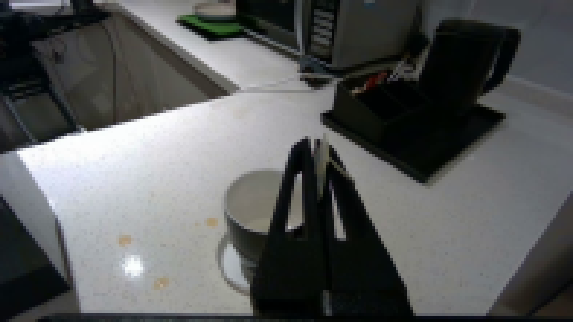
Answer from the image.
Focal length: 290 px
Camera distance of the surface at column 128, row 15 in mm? ~1275 mm.
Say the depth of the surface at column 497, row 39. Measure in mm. ~522 mm.
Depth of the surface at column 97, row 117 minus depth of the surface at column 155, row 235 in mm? ~1250 mm.
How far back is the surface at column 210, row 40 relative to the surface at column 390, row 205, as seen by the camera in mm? ~547 mm.
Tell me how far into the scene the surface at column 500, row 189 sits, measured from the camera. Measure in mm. ~476 mm.
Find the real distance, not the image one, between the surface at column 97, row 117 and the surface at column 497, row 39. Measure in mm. ~1809 mm.
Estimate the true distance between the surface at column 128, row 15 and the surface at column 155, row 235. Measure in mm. ~1296 mm.
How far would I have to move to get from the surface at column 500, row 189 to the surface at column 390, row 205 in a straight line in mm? ~201 mm.
